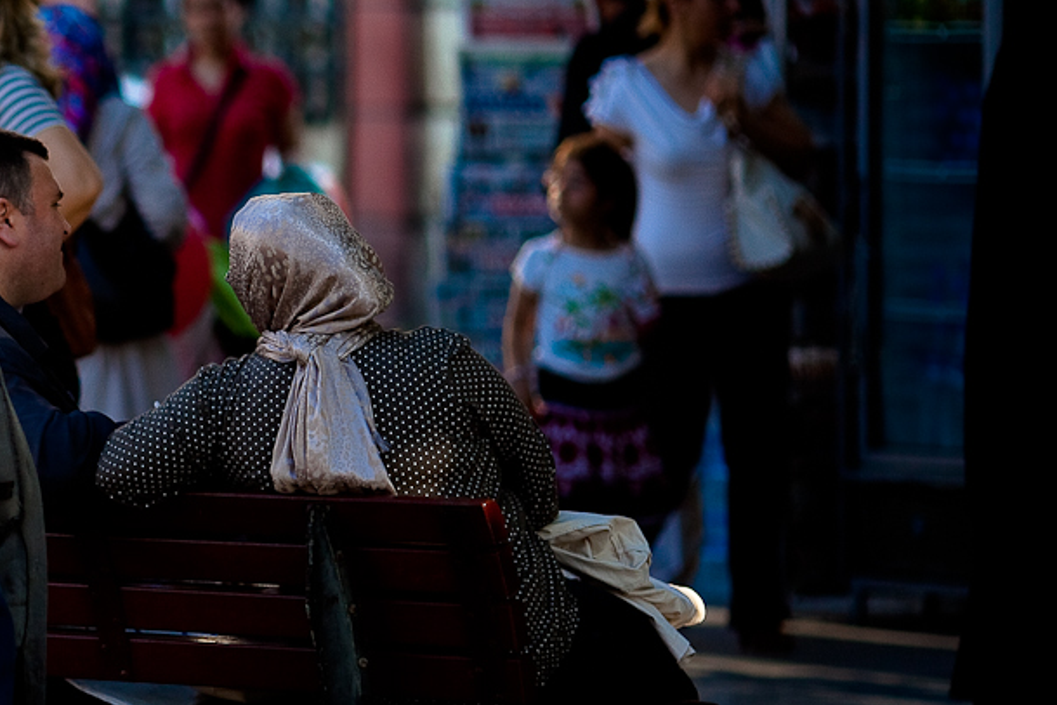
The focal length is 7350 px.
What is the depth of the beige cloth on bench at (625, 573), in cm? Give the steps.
Edges: (541, 529), (693, 653)
Physical span ≈ 33.2 cm
Span in the image = √((693 - 541)² + (653 - 529)²) = 196 px
Distance = focal length × physical span / span in the image = 7350 × 33.2 / 196 = 1245.0 cm
